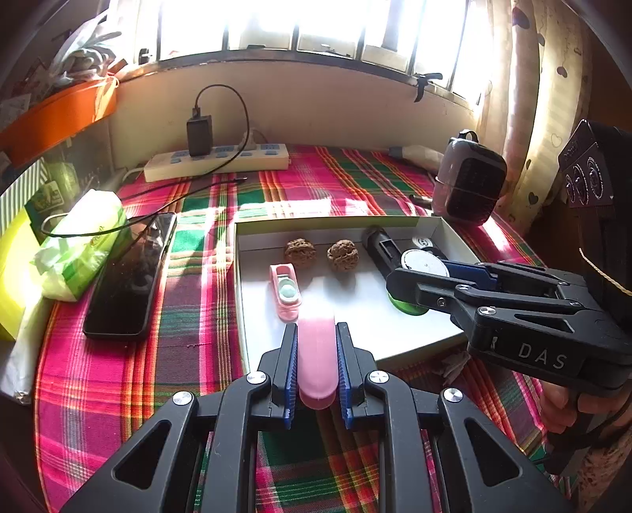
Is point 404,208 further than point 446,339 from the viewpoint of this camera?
Yes

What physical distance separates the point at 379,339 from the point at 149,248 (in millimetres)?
233

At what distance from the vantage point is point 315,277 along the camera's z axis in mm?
219

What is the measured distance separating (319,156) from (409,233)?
0.903 feet

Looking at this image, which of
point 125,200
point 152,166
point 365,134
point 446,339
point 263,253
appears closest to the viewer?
point 446,339

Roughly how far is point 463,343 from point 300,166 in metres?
0.365

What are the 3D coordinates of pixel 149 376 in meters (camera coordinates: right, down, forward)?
(-0.121, 0.078, 0.133)

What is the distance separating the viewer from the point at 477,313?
0.074m

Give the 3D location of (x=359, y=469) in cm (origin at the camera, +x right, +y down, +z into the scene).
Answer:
(2.8, 12.7, 11.2)

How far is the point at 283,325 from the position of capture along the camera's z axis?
18.0 cm

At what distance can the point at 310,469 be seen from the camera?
0.111 meters

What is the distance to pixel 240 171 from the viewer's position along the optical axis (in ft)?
1.185

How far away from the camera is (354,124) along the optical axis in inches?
18.65

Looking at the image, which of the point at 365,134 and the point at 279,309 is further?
the point at 365,134

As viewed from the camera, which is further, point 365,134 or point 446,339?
point 365,134

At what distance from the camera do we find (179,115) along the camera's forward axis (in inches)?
13.95

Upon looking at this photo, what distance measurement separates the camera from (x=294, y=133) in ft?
1.514

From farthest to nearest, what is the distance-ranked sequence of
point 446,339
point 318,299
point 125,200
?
point 125,200
point 318,299
point 446,339

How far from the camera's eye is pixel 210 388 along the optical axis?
139 millimetres

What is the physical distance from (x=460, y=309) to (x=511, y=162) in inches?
20.40

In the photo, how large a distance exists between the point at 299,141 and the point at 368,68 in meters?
0.233

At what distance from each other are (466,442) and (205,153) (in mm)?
447

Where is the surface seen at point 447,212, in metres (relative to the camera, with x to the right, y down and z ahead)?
(0.194, -0.083, 0.316)
